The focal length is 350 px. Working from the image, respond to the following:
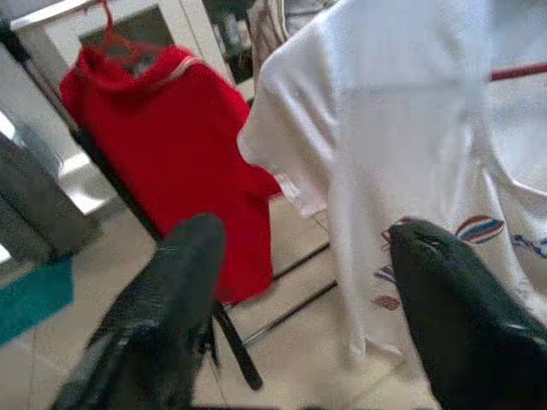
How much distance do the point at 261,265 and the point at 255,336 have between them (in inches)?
9.45

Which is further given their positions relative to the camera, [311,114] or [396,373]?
[396,373]

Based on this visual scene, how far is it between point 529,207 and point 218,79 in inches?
16.97

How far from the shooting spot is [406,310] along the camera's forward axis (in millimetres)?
89

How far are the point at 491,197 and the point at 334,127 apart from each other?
14.1cm

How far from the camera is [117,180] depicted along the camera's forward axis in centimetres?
65.7

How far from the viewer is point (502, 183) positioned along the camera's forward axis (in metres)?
0.28

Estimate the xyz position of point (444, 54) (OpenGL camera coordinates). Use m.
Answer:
(0.118, 0.107, -0.242)

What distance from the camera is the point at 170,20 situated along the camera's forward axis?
988 mm

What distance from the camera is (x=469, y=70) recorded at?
243 mm

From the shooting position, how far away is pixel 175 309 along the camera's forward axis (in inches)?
2.50

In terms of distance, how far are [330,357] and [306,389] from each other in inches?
3.92

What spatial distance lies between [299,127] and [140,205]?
0.51 m

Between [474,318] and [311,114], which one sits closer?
[474,318]

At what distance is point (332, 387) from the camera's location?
853mm

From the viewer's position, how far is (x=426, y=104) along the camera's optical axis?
26.7 centimetres

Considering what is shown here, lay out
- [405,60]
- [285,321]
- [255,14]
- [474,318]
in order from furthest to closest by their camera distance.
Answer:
[285,321], [255,14], [405,60], [474,318]

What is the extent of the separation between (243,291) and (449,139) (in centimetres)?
79.8

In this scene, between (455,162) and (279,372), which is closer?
(455,162)

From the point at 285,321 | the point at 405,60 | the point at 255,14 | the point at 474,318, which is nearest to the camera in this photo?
the point at 474,318

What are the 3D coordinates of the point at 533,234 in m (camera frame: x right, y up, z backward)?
(0.208, -0.024, -0.279)

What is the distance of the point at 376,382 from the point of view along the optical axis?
2.766ft

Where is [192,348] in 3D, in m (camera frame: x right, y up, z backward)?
(-0.017, -0.030, -0.071)
